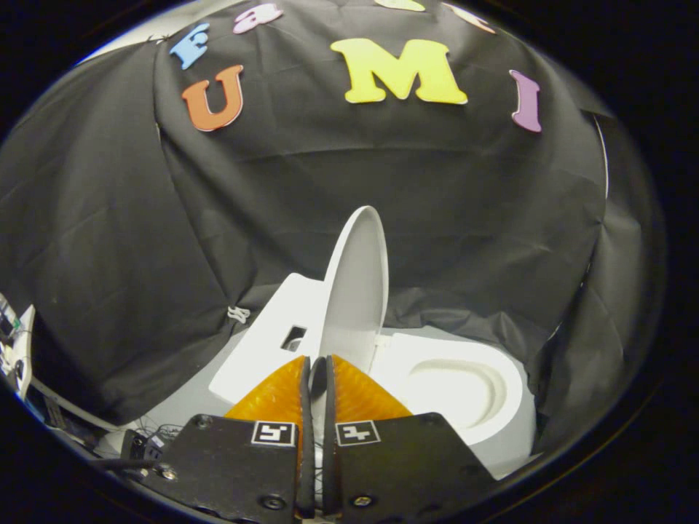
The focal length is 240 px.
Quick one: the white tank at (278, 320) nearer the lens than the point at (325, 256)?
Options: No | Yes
Yes
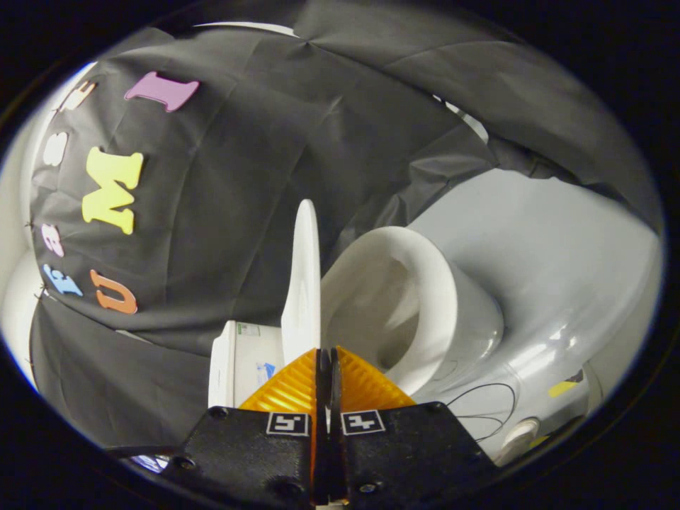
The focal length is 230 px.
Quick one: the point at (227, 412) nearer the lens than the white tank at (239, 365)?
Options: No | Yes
Yes
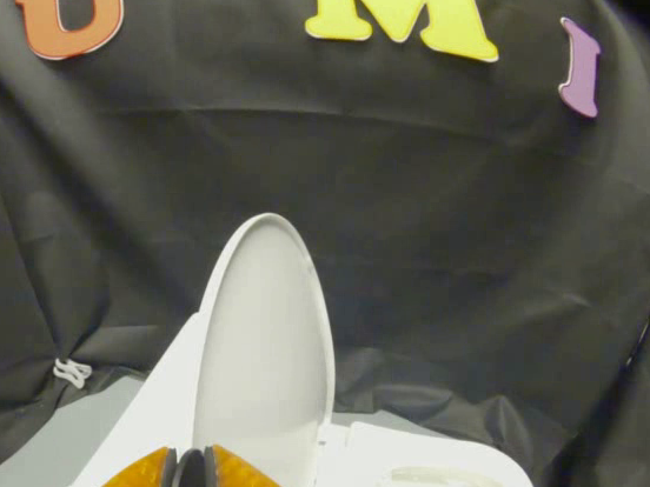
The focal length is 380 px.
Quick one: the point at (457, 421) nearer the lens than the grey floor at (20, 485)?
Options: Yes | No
No
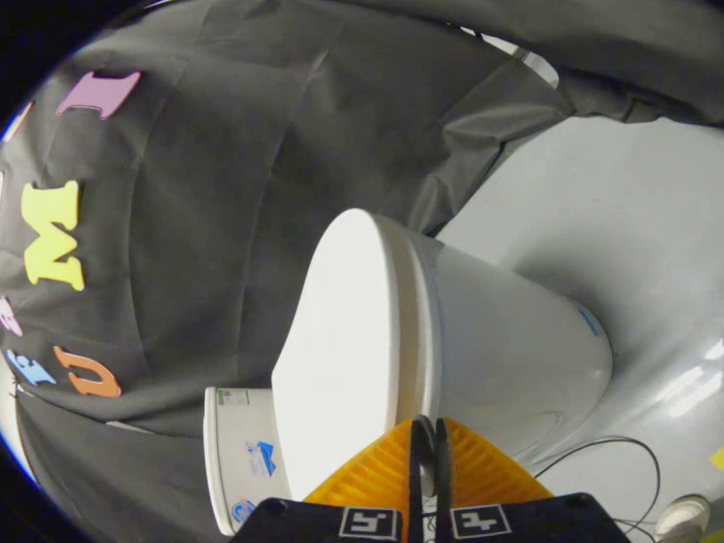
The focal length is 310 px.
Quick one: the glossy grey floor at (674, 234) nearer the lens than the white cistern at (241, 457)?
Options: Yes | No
Yes
